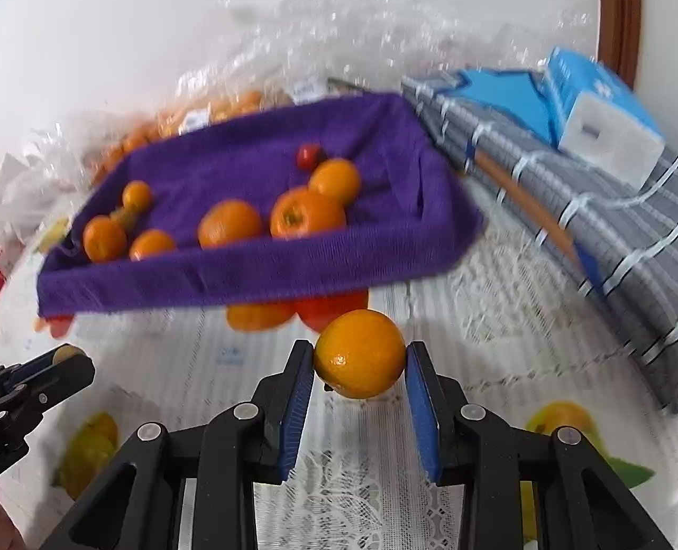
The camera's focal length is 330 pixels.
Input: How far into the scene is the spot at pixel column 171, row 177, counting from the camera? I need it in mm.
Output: about 307 millimeters
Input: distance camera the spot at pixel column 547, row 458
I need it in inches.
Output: about 2.4 inches
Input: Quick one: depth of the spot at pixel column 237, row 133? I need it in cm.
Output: about 30.7 centimeters
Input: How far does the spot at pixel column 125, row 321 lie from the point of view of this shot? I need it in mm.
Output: about 194 millimeters
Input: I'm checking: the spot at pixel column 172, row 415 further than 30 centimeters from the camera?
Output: no
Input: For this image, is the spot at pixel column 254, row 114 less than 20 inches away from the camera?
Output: yes
